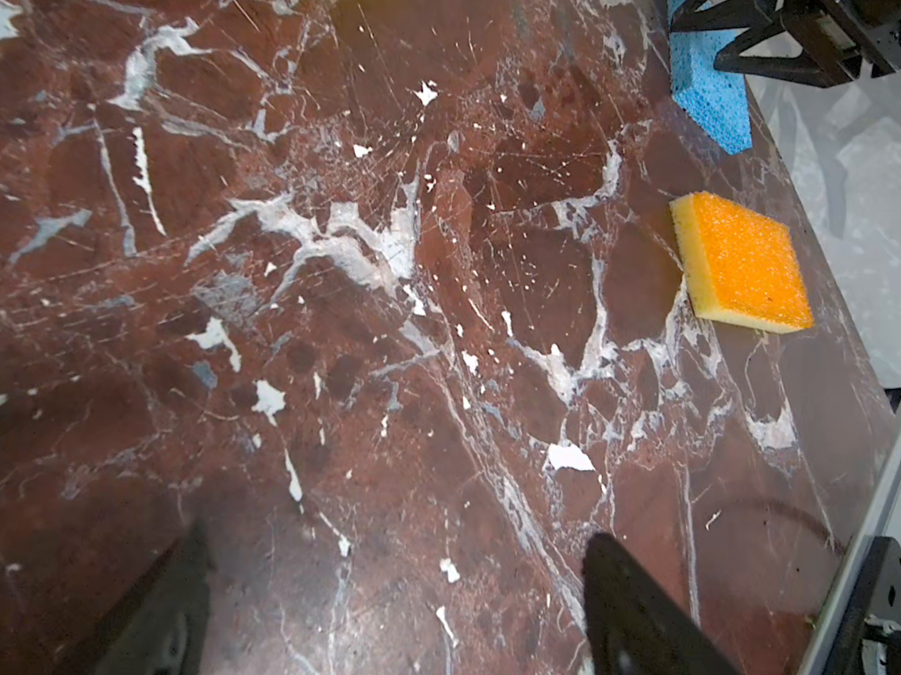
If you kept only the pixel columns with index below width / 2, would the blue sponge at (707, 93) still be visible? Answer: No.
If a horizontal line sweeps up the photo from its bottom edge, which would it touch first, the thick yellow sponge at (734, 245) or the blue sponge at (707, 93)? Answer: The thick yellow sponge.
